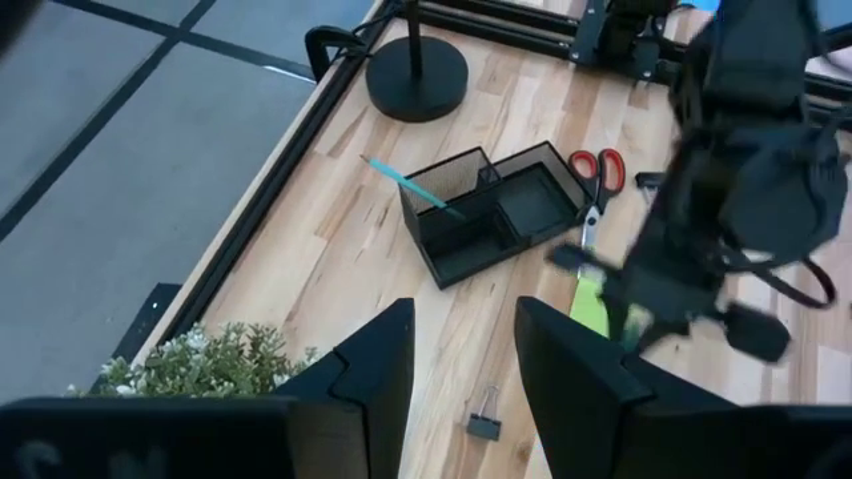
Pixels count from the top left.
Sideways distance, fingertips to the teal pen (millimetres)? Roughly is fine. 6 to the left
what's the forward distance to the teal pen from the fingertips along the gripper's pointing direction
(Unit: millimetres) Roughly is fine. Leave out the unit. 381
